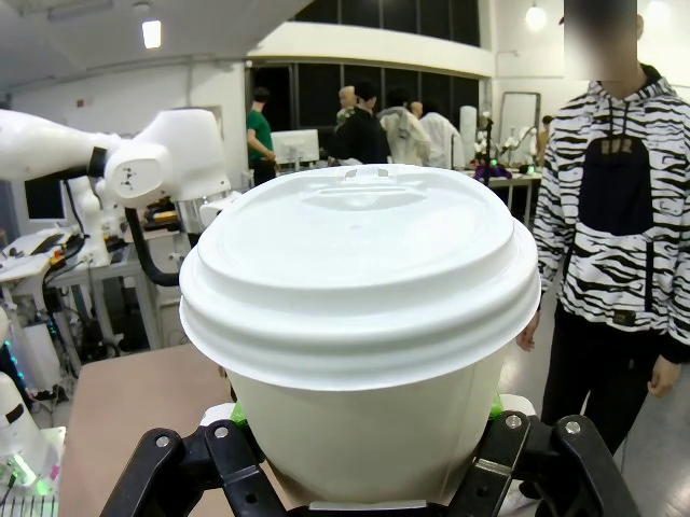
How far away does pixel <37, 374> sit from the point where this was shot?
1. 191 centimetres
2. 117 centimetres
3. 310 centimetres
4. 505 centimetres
1

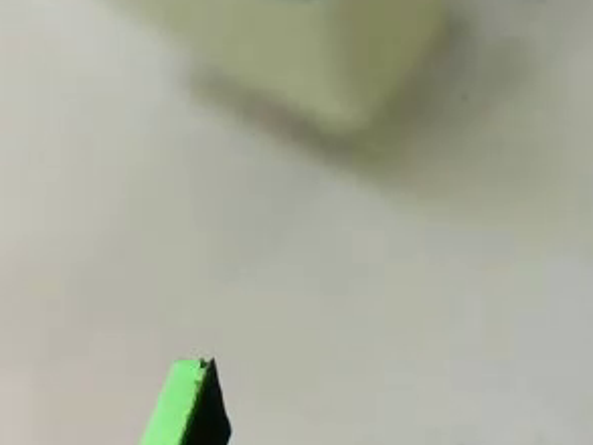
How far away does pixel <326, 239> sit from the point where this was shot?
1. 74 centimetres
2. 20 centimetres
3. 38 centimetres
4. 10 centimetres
3

